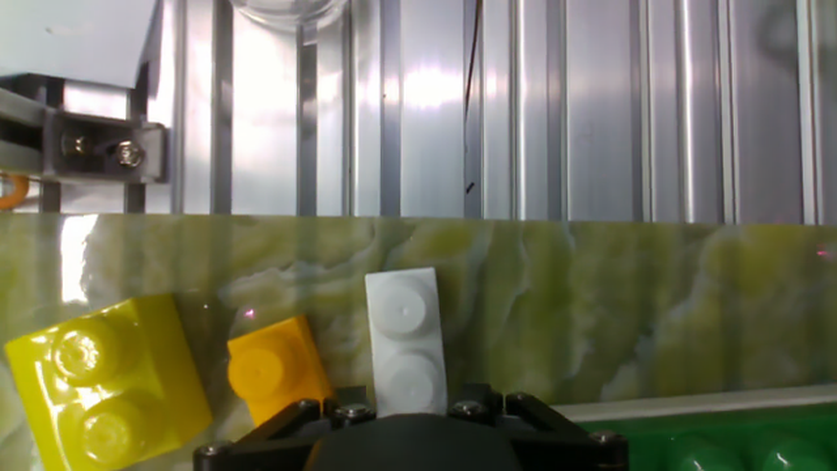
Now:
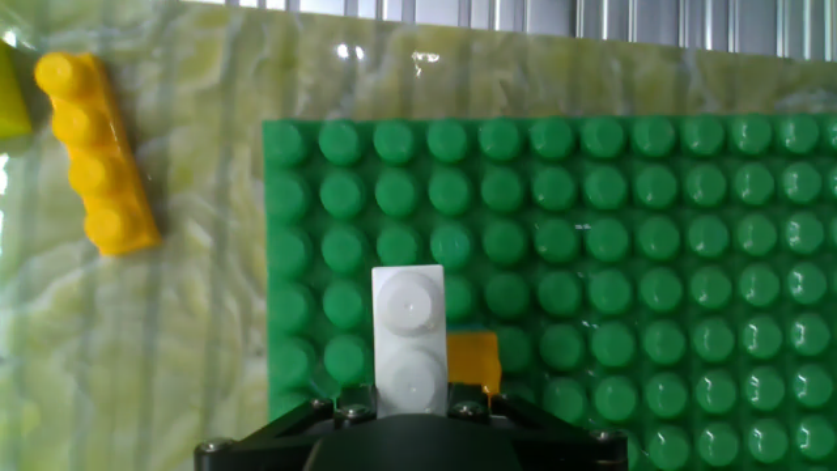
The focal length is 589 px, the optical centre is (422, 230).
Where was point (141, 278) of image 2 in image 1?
out of view
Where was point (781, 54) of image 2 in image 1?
out of view
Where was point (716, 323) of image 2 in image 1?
out of view
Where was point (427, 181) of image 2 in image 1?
out of view
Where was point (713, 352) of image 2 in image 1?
out of view
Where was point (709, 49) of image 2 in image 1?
out of view
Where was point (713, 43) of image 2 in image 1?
out of view
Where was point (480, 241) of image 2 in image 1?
out of view
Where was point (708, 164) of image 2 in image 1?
out of view
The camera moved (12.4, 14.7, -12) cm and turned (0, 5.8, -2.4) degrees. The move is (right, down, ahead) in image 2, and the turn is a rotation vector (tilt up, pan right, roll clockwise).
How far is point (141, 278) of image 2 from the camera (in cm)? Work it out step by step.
Match in image 1: out of view, so can't triangulate
Estimated depth ~ 38.3 cm
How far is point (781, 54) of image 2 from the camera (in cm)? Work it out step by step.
Match in image 1: out of view, so can't triangulate
Estimated depth ~ 44.6 cm
